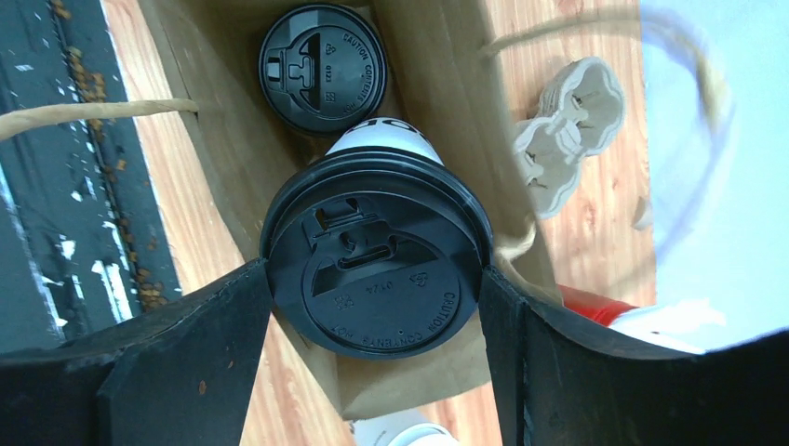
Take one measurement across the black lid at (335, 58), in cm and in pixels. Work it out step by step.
Physical size ≈ 7.4 cm
Edge pixels: (269, 103), (374, 33)
Size in pixels = √((374 - 269)² + (103 - 33)²) = 126 px
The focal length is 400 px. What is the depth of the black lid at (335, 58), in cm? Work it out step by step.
Distance from the camera = focal length × physical size / size in pixels = 400 × 7.4 / 126 = 23.5 cm
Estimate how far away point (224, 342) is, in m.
0.105
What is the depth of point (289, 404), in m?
0.427
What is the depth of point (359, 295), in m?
0.143
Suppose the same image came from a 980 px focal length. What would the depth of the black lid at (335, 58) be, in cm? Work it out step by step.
Distance from the camera = focal length × physical size / size in pixels = 980 × 7.4 / 126 = 57.6 cm
